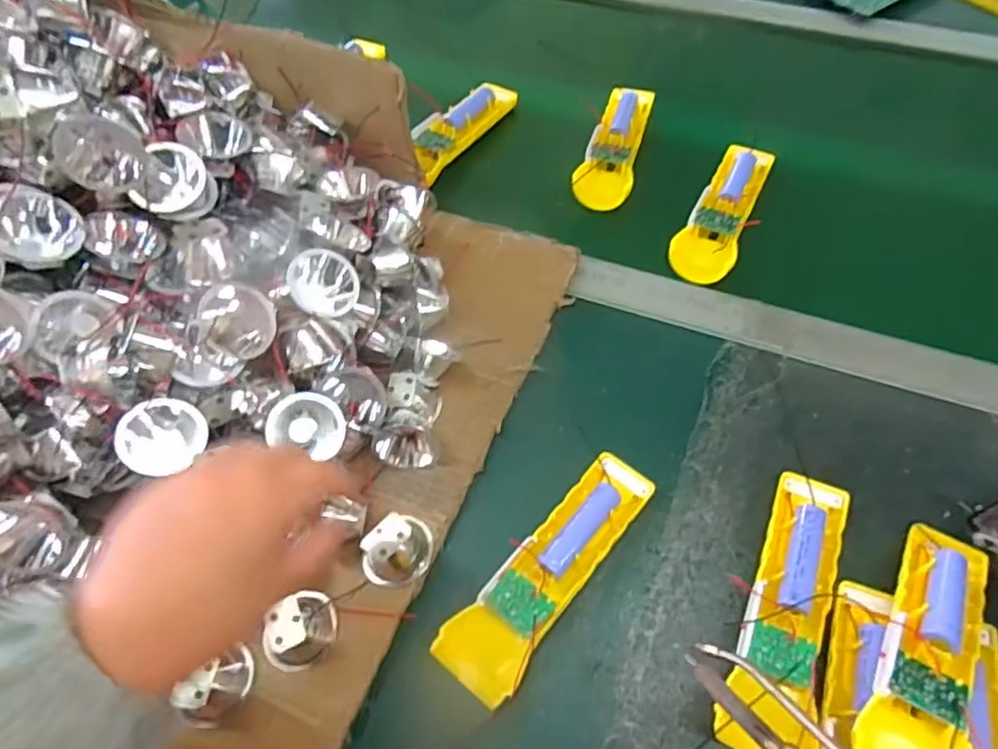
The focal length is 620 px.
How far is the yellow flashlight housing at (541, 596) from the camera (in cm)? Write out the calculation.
Edges: (619, 459), (461, 684)
Physical size ≈ 16.8 cm
Size in pixels = √((619 − 461)² + (684 − 459)²) = 275 px
Distance from the camera = focal length × physical size / size in pixels = 620 × 16.8 / 275 = 37.9 cm
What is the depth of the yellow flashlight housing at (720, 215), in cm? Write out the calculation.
Edges: (743, 146), (690, 283)
Physical size ≈ 12.6 cm
Size in pixels = √((743 − 690)² + (283 − 146)²) = 147 px
Distance from the camera = focal length × physical size / size in pixels = 620 × 12.6 / 147 = 53.1 cm
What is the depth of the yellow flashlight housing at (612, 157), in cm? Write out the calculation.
Edges: (625, 87), (594, 211)
Physical size ≈ 11.9 cm
Size in pixels = √((625 − 594)² + (211 − 87)²) = 128 px
Distance from the camera = focal length × physical size / size in pixels = 620 × 11.9 / 128 = 57.6 cm
